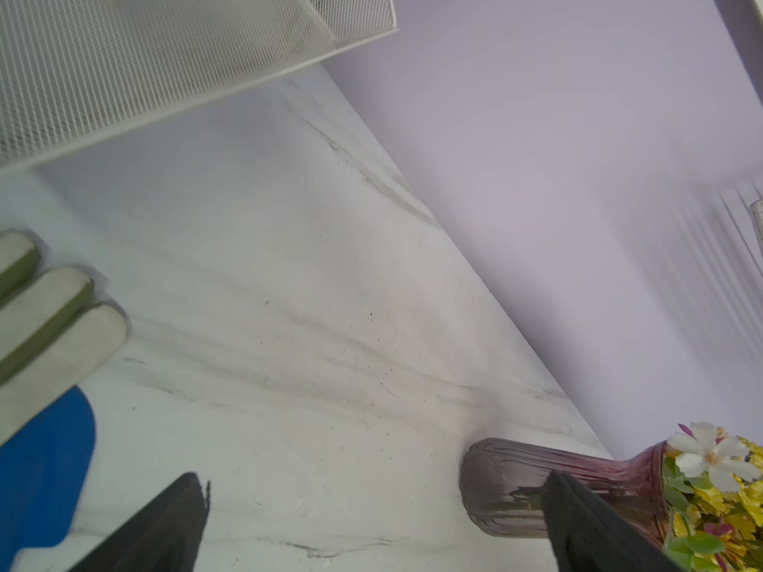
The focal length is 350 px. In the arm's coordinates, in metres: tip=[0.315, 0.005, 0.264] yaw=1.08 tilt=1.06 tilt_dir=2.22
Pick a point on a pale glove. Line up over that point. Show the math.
Pale glove: pixel (1, 312)
Spot straight below the gripper: (192, 480)
Gap right in the picture ≈ -0.141 m
Gap up in the picture ≈ 0.096 m
Picture right, in the arm's axes = (cos(yaw), sin(yaw)) = (cos(1.08), sin(1.08)) = (0.471, 0.882)
Picture up, in the arm's axes = (-sin(yaw), cos(yaw)) = (-0.882, 0.471)
Move = gap right × picture right + gap up × picture up = -0.141 × (0.471, 0.882) + 0.096 × (-0.882, 0.471) = (-0.151, -0.079) m
Target = tip + move = (0.315, 0.005) + (-0.151, -0.079) = (0.164, -0.074) m
Distance to move = √((-0.151)² + (-0.079)²) = 0.170 m
Lined up already (within 0.02 m)? 0.170 ≥ 0.02, so no
